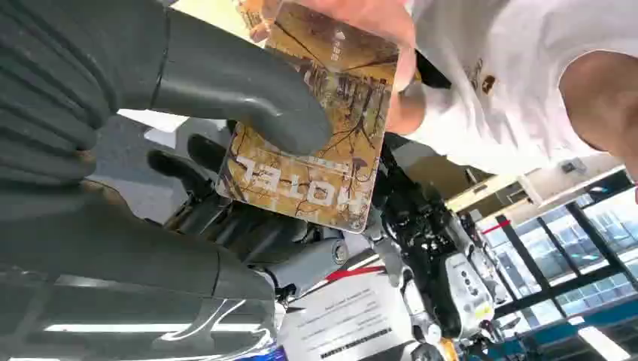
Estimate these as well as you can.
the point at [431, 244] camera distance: 175cm
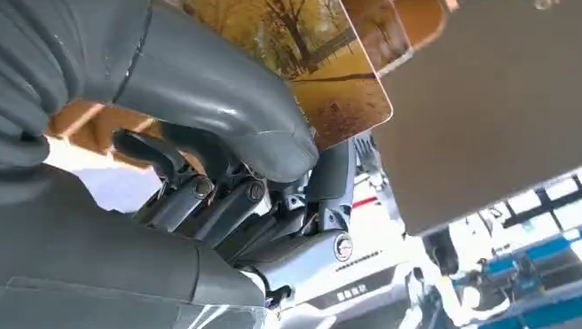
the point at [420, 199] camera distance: 25cm
